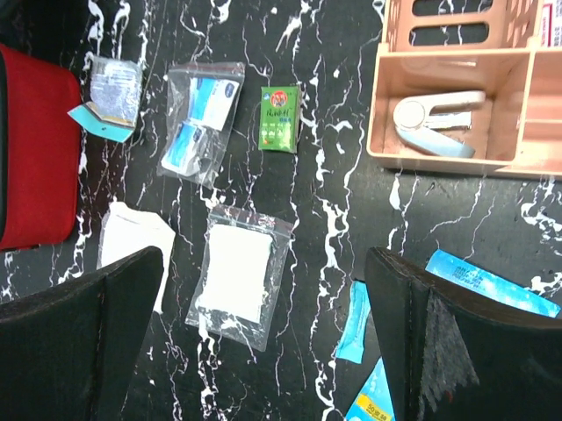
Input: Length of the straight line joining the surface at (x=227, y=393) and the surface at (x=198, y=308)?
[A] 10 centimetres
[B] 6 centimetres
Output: [A]
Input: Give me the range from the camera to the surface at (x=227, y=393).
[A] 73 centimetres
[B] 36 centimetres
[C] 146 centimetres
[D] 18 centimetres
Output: [B]
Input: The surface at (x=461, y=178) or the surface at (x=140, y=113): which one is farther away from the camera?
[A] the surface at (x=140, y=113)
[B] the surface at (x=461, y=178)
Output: [A]
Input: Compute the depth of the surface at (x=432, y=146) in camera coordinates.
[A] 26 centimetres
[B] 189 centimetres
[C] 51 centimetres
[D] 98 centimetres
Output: [A]
